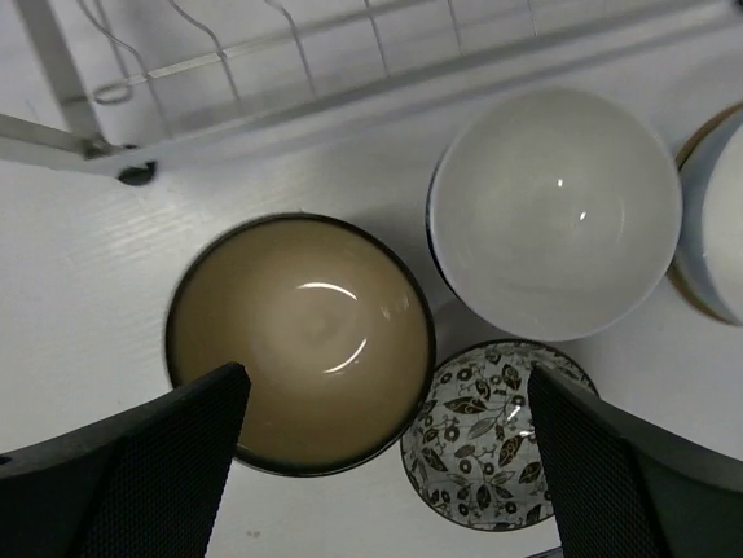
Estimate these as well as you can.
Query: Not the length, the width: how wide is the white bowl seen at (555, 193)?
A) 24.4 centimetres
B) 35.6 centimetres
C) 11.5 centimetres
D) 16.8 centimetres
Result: C)
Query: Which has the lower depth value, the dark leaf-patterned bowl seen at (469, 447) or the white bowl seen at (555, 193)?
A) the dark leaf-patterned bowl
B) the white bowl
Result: B)
